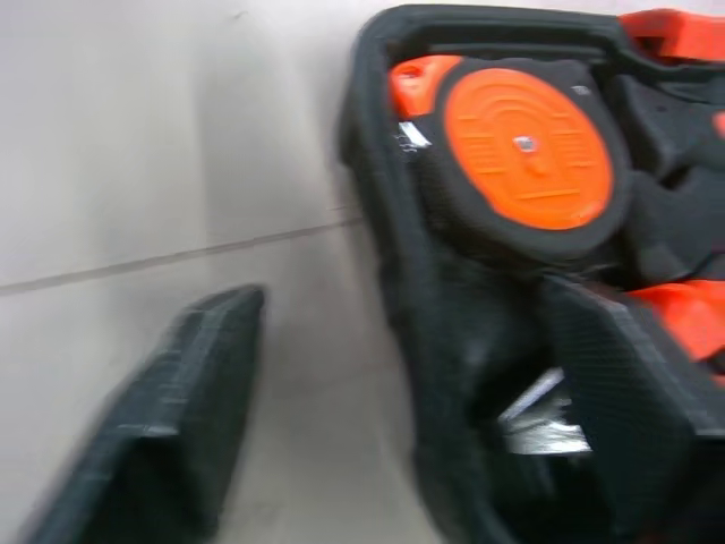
<question>Estimate depth: the spot at 203,359.</question>
<answer>2.7 inches</answer>
<question>Is the spot at 704,51 nearer to the point the photo was taken from than the spot at 606,167? (Y/N)</question>
<answer>N</answer>
<question>If I'm looking through this camera, how far away is the spot at 685,196?</question>
<answer>5.0 inches</answer>
<question>What depth would a depth sensor at the camera report for the spot at 214,262?</question>
<answer>4.2 inches</answer>
<question>What's the distance between the spot at 704,51 and the spot at 606,167?</question>
<answer>2.7 inches</answer>
